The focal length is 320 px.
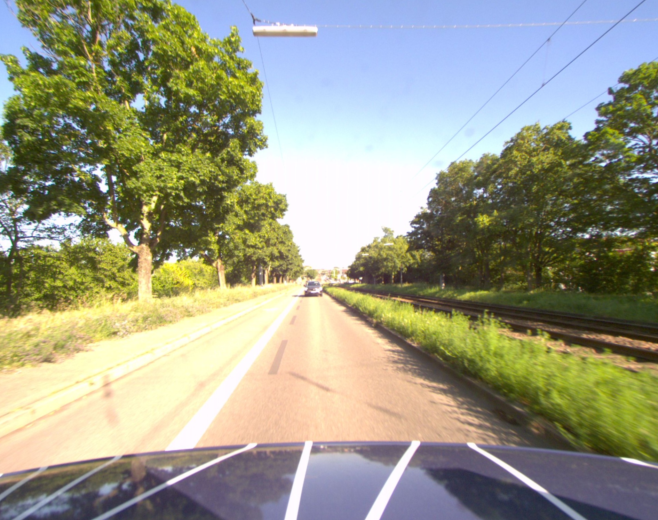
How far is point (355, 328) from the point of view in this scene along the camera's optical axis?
35.9 ft

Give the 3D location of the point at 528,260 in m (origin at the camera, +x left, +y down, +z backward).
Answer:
(-15.42, 0.16, -25.91)

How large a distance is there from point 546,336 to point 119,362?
1008 cm

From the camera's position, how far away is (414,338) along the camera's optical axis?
7129 millimetres

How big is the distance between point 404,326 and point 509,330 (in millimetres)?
3960

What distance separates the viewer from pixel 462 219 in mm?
28857

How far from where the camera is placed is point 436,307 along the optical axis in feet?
56.3

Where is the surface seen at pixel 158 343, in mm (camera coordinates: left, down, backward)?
(4605, 2235, -8091)

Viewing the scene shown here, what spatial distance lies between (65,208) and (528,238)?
29.2 m

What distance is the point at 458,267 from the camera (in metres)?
37.6

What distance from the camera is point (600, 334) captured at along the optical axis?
8.59 meters

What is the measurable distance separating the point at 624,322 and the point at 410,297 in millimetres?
18617

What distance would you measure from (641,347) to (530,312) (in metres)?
7.35

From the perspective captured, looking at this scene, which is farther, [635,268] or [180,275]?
[180,275]

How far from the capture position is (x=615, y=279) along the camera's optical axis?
28046 mm

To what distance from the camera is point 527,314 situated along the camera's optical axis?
1367 centimetres

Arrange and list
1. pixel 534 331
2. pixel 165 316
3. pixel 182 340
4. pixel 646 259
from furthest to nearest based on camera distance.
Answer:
pixel 646 259
pixel 165 316
pixel 534 331
pixel 182 340

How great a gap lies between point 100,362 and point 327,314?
10.2m

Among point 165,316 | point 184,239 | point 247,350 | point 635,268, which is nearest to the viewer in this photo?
point 247,350

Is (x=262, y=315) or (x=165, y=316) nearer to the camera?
(x=165, y=316)

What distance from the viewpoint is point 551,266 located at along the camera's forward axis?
128ft

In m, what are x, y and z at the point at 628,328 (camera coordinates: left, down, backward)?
(-9.13, 2.12, -10.23)

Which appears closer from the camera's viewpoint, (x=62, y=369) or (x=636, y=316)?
(x=62, y=369)
